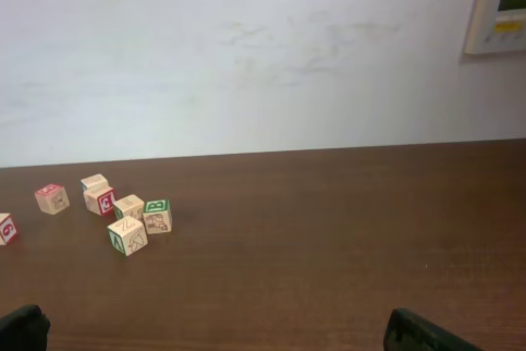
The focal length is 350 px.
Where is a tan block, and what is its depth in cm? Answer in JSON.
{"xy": [127, 233], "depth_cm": 39.1}
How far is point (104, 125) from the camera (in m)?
0.618
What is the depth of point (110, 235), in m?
0.406
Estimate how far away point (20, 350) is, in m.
0.083
